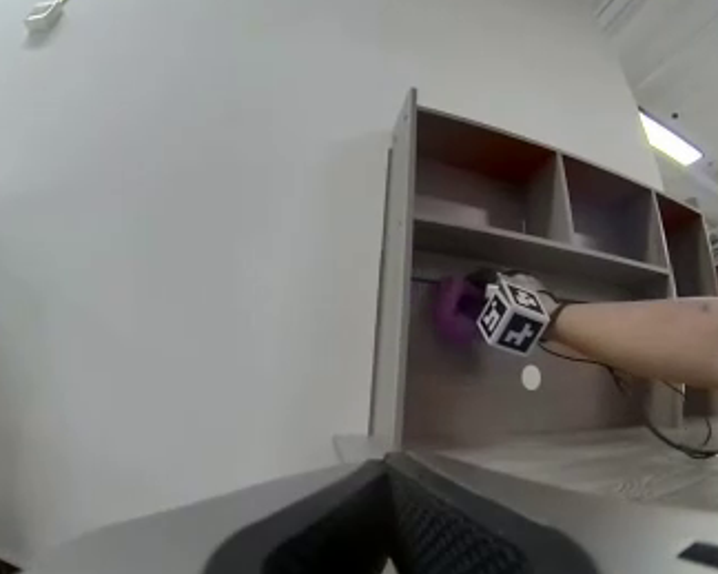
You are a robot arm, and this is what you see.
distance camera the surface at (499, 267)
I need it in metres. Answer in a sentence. The z-distance from the camera to the surface at (499, 267) is 0.63m.
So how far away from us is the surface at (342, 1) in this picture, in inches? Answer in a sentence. The range from the camera to the surface at (342, 1) is 30in.
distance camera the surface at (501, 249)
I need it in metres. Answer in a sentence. The distance from the camera to the surface at (501, 249) is 0.56m.
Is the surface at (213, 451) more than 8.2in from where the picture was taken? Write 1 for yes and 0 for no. 1
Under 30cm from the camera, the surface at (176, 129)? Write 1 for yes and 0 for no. 0
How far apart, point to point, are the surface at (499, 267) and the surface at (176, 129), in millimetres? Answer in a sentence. The segment joining the surface at (499, 267) and the surface at (176, 129) has a length of 697mm.
